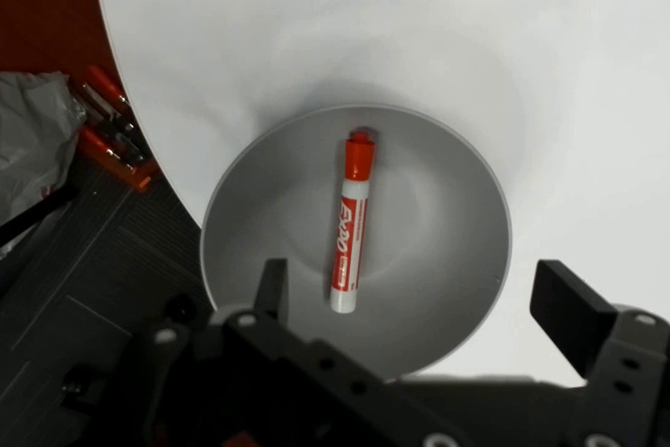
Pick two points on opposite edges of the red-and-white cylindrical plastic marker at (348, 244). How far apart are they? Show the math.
Actual span ≈ 12.0 cm
Edge pixels: (341, 312), (362, 131)
Span in pixels = √((362 - 341)² + (312 - 131)²) = 182 px
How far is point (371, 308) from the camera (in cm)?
31.3
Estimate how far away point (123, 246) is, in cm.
112.4
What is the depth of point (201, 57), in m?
0.272
